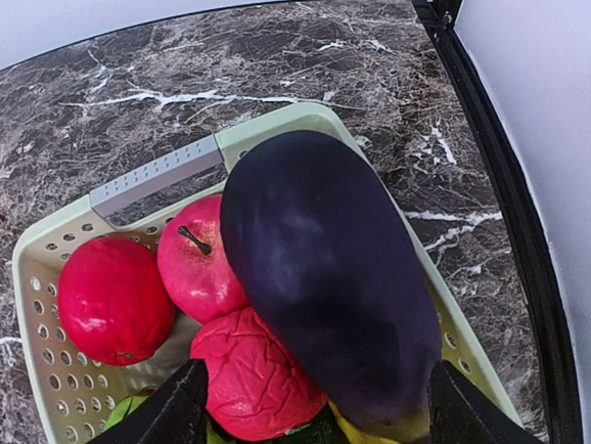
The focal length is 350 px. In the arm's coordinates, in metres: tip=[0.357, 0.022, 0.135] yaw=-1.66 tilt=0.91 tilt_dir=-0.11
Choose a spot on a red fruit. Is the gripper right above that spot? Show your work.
Red fruit: at (117, 311)
Where the gripper would land: (318, 378)
Gap right in the picture: about -0.102 m
Gap up in the picture: about 0.024 m
Picture right, in the arm's axes = (cos(yaw), sin(yaw)) = (cos(-1.66), sin(-1.66)) = (-0.089, -0.996)
Picture up, in the arm's axes = (-sin(yaw), cos(yaw)) = (0.996, -0.089)
Move = gap right * picture right + gap up * picture up = -0.102 * (-0.089, -0.996) + 0.024 * (0.996, -0.089) = (0.033, 0.099) m
Target = tip + move = (0.357, 0.022) + (0.033, 0.099) = (0.390, 0.121) m
Length of the move = sqrt(0.033^2 + 0.099^2) = 0.104 m
Lined up (within 0.02 m)? 0.104 >= 0.02, so no
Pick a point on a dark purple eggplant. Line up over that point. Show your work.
Dark purple eggplant: at (323, 260)
Where the gripper would land: (318, 378)
Gap right in the picture: about 0.002 m
Gap up in the picture: about 0.036 m
Picture right, in the arm's axes = (cos(yaw), sin(yaw)) = (cos(-1.66), sin(-1.66)) = (-0.089, -0.996)
Picture up, in the arm's axes = (-sin(yaw), cos(yaw)) = (0.996, -0.089)
Move = gap right * picture right + gap up * picture up = 0.002 * (-0.089, -0.996) + 0.036 * (0.996, -0.089) = (0.036, -0.005) m
Target = tip + move = (0.357, 0.022) + (0.036, -0.005) = (0.393, 0.017) m
Length of the move = sqrt(0.036^2 + (-0.005)^2) = 0.036 m
Lined up already (within 0.02 m)? 0.036 >= 0.02, so no
